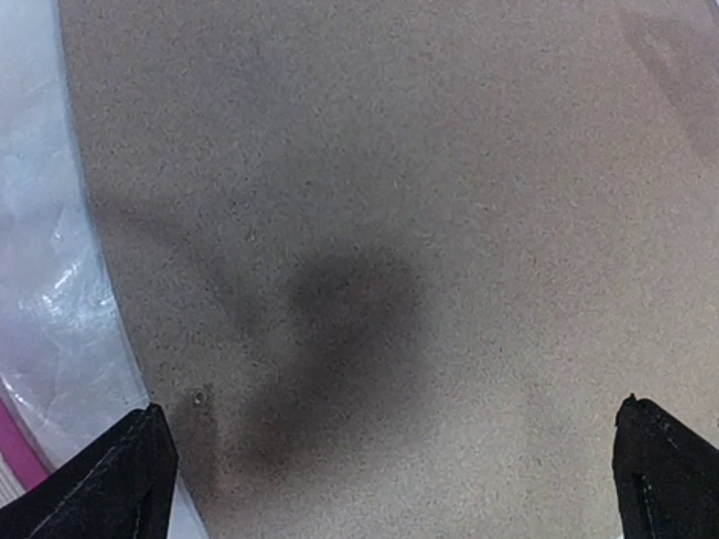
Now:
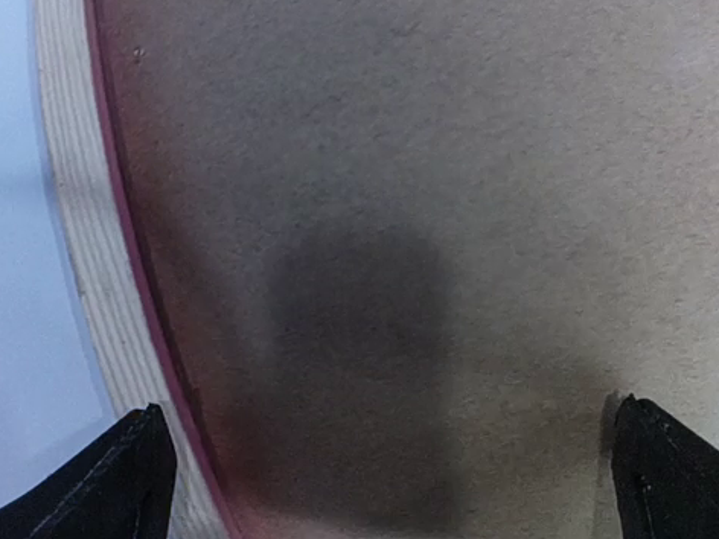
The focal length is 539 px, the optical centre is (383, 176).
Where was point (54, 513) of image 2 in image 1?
on the gripper
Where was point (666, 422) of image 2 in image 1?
on the gripper
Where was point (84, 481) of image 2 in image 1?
on the gripper
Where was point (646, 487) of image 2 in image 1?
on the gripper
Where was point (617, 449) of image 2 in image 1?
on the gripper
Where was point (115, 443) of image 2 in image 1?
on the gripper
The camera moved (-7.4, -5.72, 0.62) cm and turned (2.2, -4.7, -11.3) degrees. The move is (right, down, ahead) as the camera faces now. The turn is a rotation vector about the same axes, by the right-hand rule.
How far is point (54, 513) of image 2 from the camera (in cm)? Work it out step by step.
Match in image 1: it moves with the camera, so can't triangulate
Depth ≈ 5.5 cm
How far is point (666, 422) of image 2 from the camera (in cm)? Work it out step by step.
Match in image 1: it moves with the camera, so can't triangulate
Depth ≈ 7.7 cm
